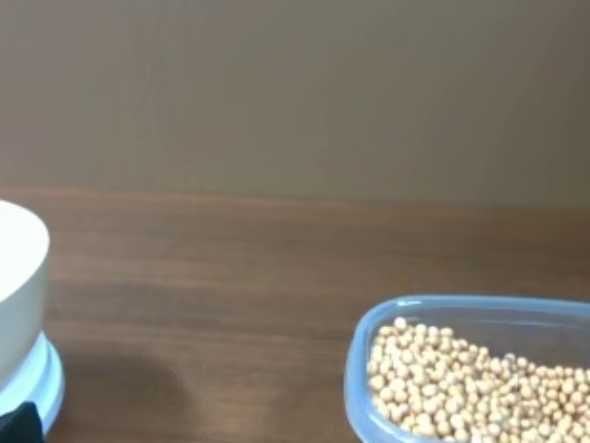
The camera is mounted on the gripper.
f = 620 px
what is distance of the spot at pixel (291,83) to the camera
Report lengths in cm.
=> 59.1 centimeters
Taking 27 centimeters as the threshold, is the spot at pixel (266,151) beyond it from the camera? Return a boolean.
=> true
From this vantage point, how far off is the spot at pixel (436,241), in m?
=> 0.554 meters
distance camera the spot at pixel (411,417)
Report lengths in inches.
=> 10.5 inches
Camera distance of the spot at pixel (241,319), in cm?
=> 44.9 centimeters
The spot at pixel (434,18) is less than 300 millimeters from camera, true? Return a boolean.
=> false
